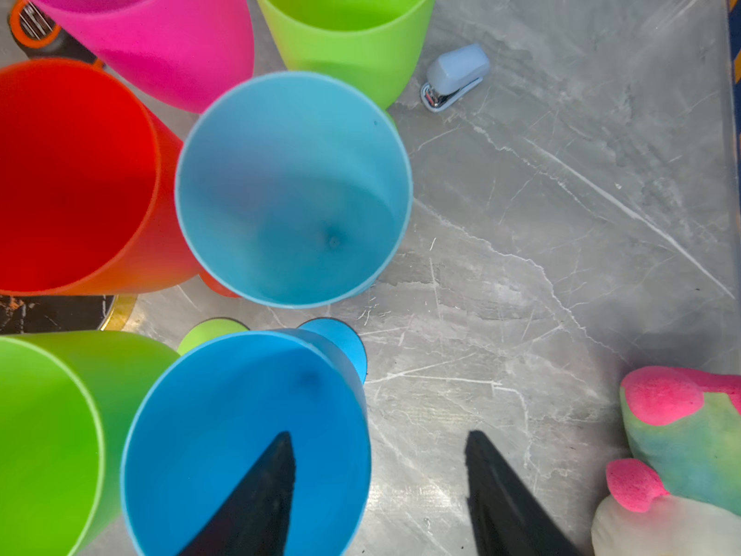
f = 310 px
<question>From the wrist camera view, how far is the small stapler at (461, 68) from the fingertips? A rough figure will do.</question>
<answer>approximately 27 cm</answer>
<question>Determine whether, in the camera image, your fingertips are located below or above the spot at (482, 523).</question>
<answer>above</answer>
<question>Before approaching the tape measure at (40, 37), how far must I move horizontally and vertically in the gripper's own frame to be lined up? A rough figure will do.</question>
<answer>left 28 cm, then up 13 cm</answer>
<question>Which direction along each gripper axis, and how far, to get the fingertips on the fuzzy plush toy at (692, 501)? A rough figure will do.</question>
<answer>right 21 cm, then down 13 cm, then forward 6 cm</answer>
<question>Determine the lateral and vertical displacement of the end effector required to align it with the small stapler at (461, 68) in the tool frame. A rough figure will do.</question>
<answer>right 6 cm, then up 11 cm</answer>
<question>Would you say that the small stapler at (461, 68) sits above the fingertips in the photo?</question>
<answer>yes</answer>
